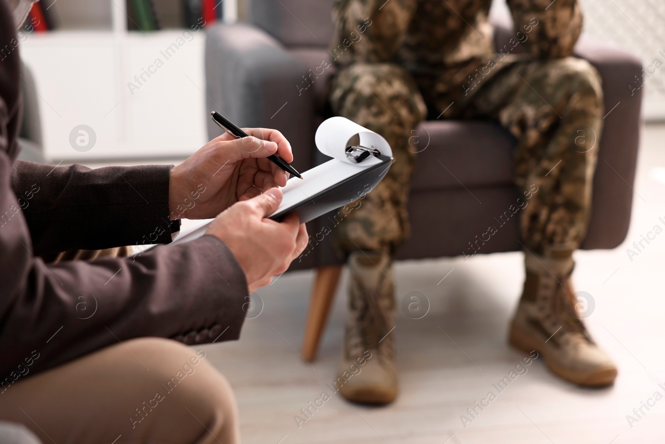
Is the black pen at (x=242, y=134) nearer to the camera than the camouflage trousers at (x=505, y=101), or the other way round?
The black pen
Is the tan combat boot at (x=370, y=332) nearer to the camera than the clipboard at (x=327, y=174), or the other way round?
The clipboard
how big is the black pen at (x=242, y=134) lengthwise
About 13.2 cm
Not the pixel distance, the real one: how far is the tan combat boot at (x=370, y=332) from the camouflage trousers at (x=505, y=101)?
About 48.5 cm
